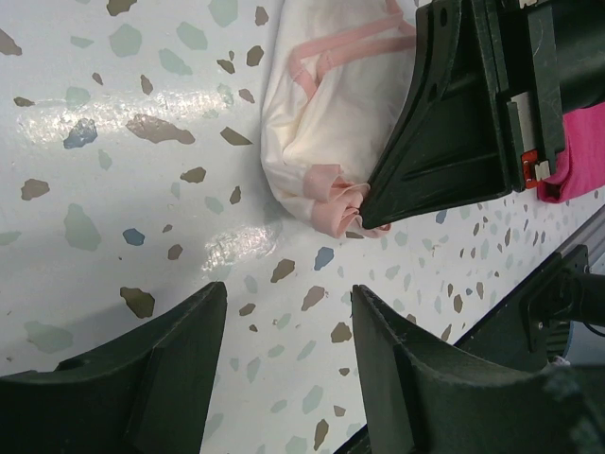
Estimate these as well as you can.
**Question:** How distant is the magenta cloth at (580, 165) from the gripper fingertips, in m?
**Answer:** 0.423

